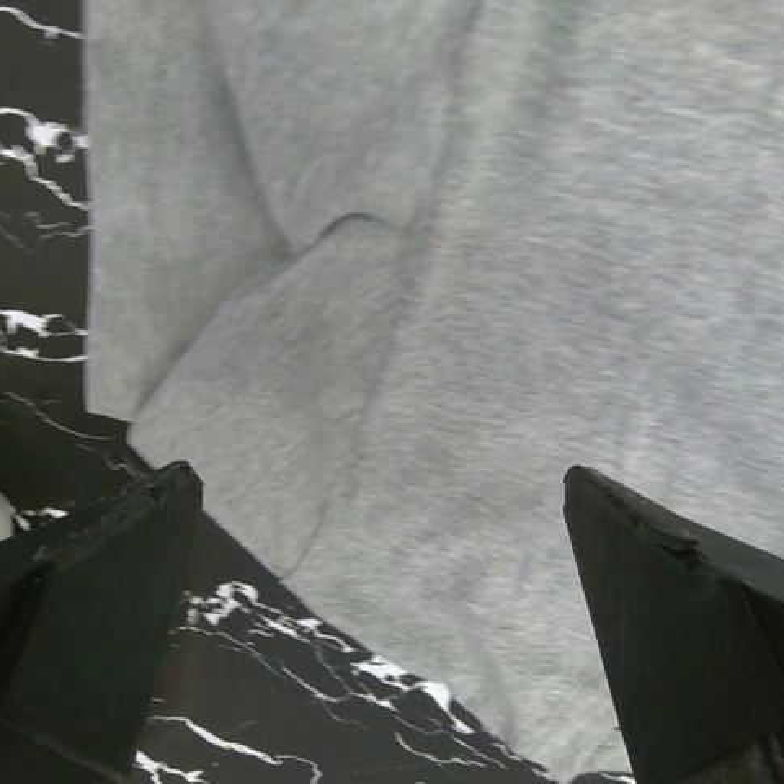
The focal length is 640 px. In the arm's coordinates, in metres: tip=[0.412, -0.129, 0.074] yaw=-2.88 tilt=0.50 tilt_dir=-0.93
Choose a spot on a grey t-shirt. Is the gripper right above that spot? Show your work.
Grey t-shirt: pixel (433, 253)
Going straight down, the gripper lands at: (422, 385)
Gap right in the image ≈ 0.002 m
Gap up in the image ≈ 0.042 m
Image right, in the arm's axes = (cos(yaw), sin(yaw)) = (cos(-2.88), sin(-2.88)) = (-0.966, -0.259)
Image up, in the arm's axes = (-sin(yaw), cos(yaw)) = (0.259, -0.966)
Move = gap right * image right + gap up * image up = 0.002 * (-0.966, -0.259) + 0.042 * (0.259, -0.966) = (0.009, -0.041) m
New position = tip + move = (0.412, -0.129) + (0.009, -0.041) = (0.421, -0.170) m
Length of the move = sqrt(0.009^2 + (-0.041)^2) = 0.042 m
Lined up (within 0.02 m)? 0.042 >= 0.02, so no
